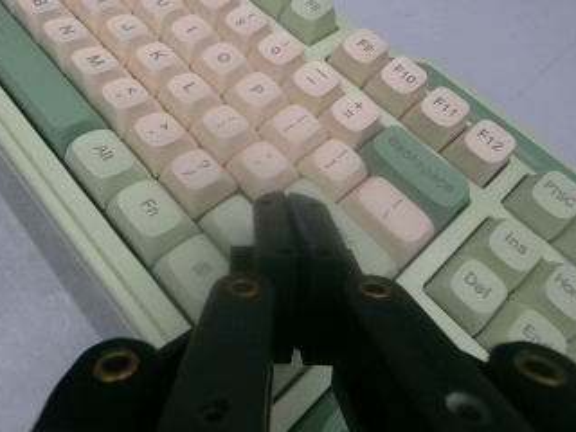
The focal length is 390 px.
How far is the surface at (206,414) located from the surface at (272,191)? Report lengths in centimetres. 7.9
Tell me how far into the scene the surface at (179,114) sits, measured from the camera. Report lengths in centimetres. 12.8
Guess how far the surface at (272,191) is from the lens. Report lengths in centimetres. 12.0
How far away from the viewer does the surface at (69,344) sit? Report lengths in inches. 4.3
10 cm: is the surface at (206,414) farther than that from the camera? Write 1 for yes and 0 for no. 0
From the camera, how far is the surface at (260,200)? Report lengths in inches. 4.0
